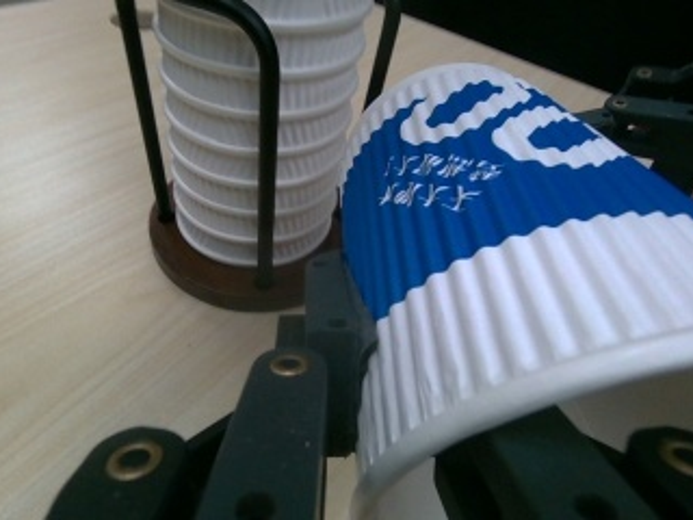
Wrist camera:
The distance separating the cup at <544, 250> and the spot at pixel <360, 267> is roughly four centimetres.
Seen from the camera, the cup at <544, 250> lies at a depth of seven centimetres.
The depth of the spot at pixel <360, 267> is ten centimetres.
